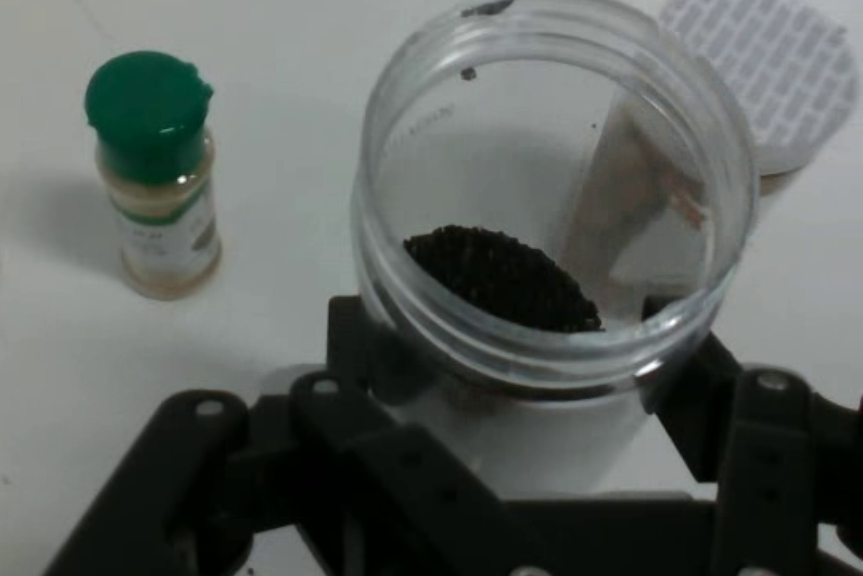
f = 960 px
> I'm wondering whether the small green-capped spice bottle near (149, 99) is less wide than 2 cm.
no
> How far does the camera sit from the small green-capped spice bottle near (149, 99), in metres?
0.290 m
